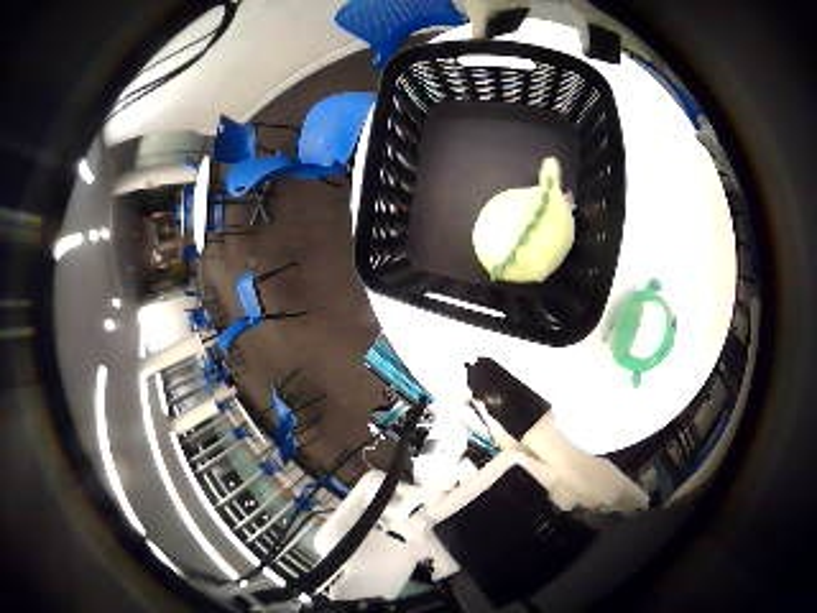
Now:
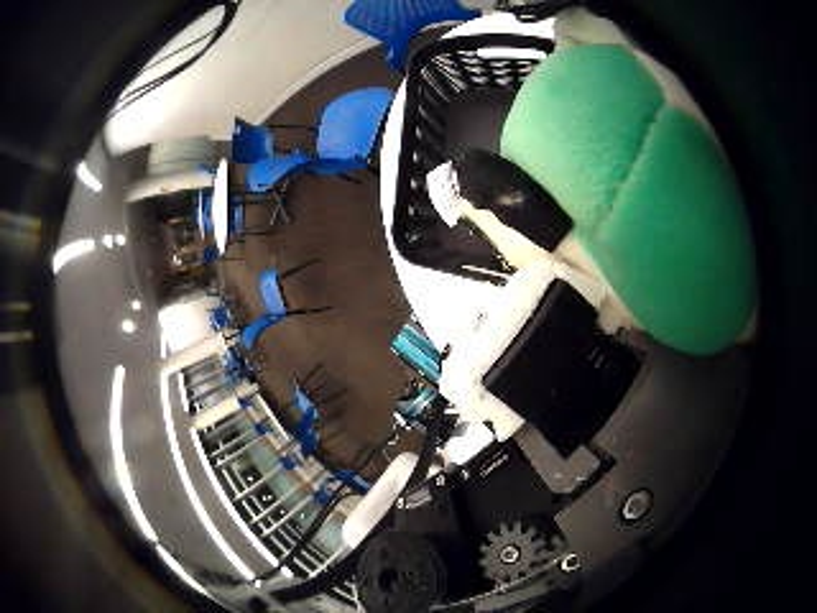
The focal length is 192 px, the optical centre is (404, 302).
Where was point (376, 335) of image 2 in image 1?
[354, 342]
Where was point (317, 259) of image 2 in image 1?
[295, 262]
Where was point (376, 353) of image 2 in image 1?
[354, 360]
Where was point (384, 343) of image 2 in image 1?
[361, 350]
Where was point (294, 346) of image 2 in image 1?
[272, 350]
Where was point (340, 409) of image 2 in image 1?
[319, 415]
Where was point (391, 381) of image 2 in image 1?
[368, 389]
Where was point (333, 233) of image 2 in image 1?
[312, 237]
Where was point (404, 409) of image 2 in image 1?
[378, 420]
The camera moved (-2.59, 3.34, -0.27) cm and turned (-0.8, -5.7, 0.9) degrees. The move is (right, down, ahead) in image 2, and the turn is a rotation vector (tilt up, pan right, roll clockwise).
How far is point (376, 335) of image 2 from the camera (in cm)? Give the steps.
In image 1: (354, 342)
Lens distortion: small
With the camera's turn undone = (354, 342) rotated by (0.8, 5.7, -0.9) degrees = (375, 339)
Disparity in y = 339 - 335 = 4 px, too small to triangulate
Depth by eye ≈ 172.5 cm
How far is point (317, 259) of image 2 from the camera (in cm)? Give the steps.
In image 1: (295, 262)
Lens distortion: too large to triangulate
Depth by eye ≈ 181.7 cm
